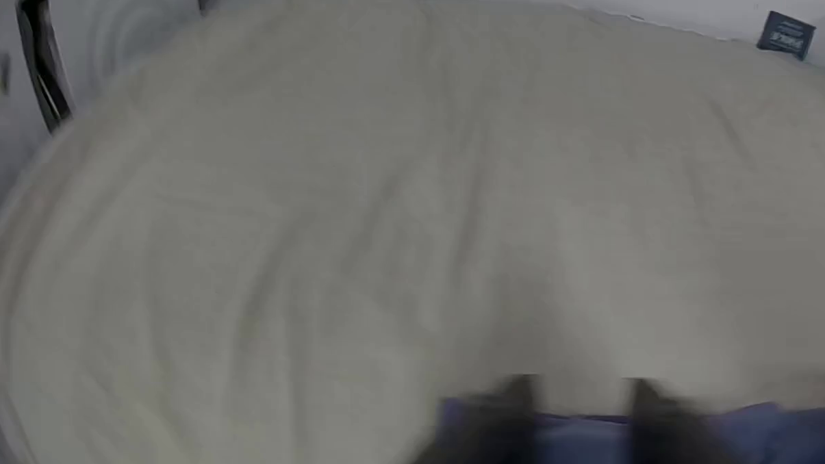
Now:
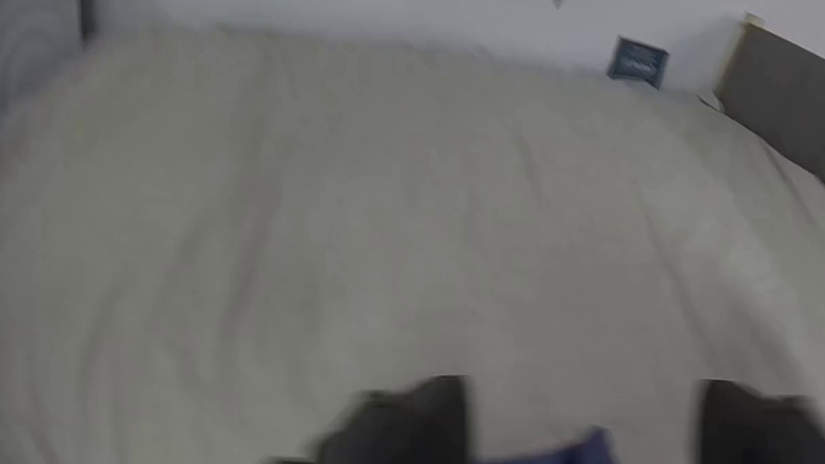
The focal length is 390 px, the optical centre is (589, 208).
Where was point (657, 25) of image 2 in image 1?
[804, 1]
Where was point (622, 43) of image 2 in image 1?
[773, 16]
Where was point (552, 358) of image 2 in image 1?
[790, 311]
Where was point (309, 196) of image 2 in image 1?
[526, 145]
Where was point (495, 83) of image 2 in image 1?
[665, 49]
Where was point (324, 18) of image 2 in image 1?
out of view
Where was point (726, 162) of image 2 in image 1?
out of view
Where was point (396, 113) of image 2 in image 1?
[585, 71]
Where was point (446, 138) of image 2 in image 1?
[643, 98]
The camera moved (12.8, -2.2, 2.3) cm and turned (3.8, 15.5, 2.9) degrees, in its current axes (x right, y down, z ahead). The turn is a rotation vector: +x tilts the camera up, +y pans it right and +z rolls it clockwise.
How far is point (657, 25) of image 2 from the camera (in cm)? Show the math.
In image 1: (804, 1)
Lens distortion: too large to triangulate
Depth by eye ≈ 112.7 cm
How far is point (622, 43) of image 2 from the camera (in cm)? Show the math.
In image 1: (773, 16)
Lens distortion: too large to triangulate
Depth by eye ≈ 113.7 cm
